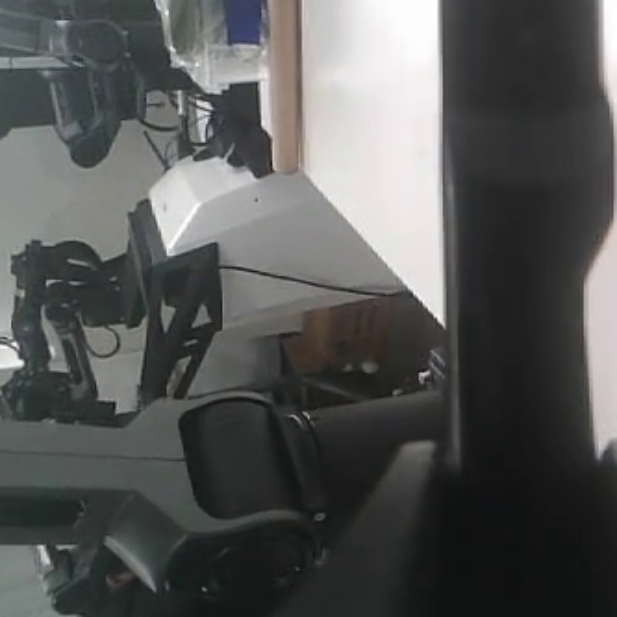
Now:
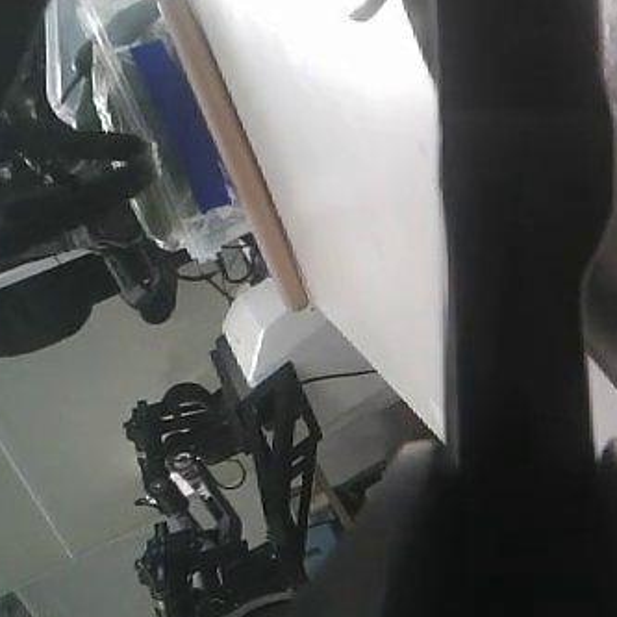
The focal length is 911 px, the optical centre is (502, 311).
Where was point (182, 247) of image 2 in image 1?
[194, 69]
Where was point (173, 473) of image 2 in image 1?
[46, 321]
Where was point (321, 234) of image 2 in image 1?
[365, 87]
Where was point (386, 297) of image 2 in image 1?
[434, 153]
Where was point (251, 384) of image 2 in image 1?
[168, 252]
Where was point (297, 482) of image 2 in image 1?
[183, 364]
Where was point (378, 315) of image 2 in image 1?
[411, 174]
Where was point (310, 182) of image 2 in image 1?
[380, 29]
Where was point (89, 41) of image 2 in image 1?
out of view
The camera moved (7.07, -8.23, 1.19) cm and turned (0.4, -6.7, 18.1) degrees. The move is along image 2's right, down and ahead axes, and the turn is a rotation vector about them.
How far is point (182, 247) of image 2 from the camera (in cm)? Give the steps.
In image 1: (194, 69)
Lens distortion: small
Without the rotation = (194, 69) rotated by (-0.4, 6.7, -18.1) degrees = (252, 171)
Shift in y = 171 - 247 = -76 px
Pixels from centre = 171 - 311 = -140 px
Depth = (focal length * move down - pixels from centre * move ahead) / shift = (911 * (-8.23) - (-140) * 1.19) / (-76) = (-7497.53 - (-166.6)) / (-76) = -7330.93 / (-76) = 96.5 cm
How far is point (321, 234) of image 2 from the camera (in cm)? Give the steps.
In image 1: (365, 87)
Lens distortion: small
Without the rotation = (365, 87) rotated by (-0.4, 6.7, -18.1) degrees = (410, 133)
Shift in y = 133 - 234 = -101 px
Pixels from centre = 133 - 311 = -178 px
Depth = (focal length * move down - pixels from centre * move ahead) / shift = (911 * (-8.23) - (-178) * 1.19) / (-101) = (-7497.53 - (-211.82)) / (-101) = -7285.71 / (-101) = 72.1 cm
